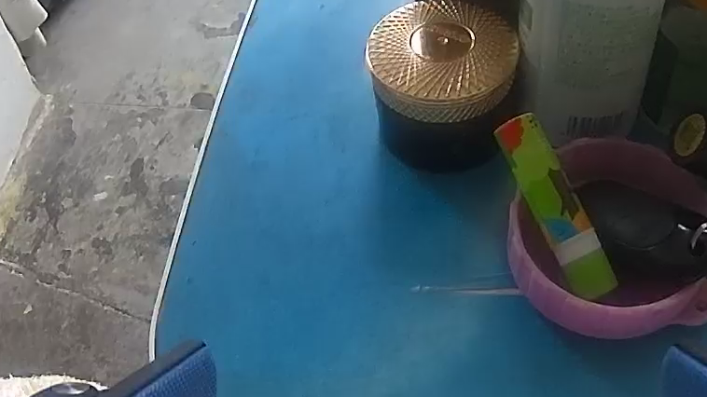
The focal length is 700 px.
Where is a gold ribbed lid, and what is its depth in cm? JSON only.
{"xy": [440, 60], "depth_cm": 23.8}
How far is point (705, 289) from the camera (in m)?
0.221
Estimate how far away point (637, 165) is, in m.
0.232
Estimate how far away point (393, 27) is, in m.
0.249
